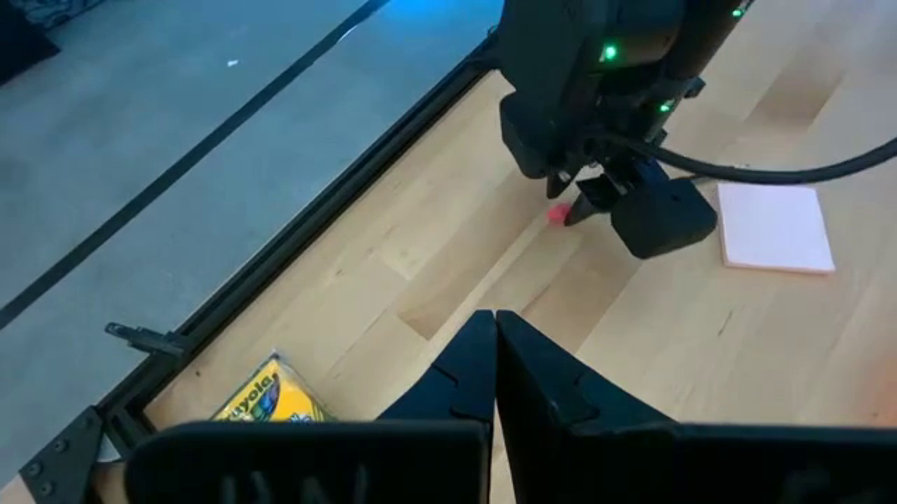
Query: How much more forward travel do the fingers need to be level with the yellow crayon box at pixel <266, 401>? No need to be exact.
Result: Approx. 7 inches
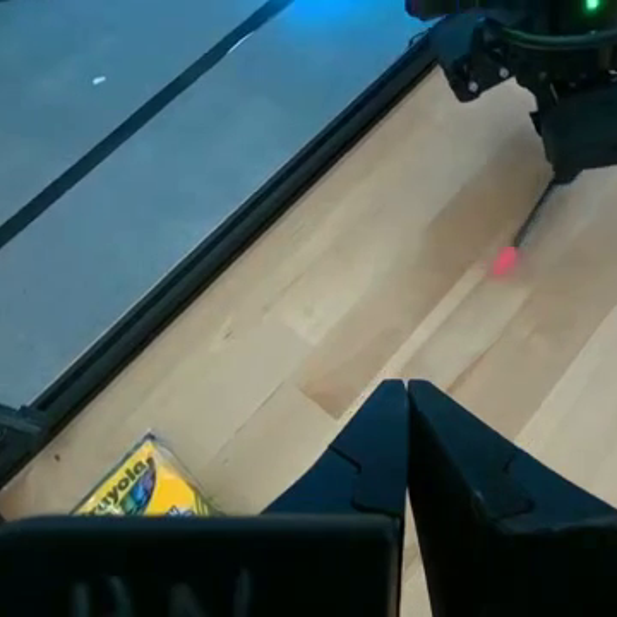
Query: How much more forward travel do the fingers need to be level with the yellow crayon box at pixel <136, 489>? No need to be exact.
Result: Approx. 7 inches
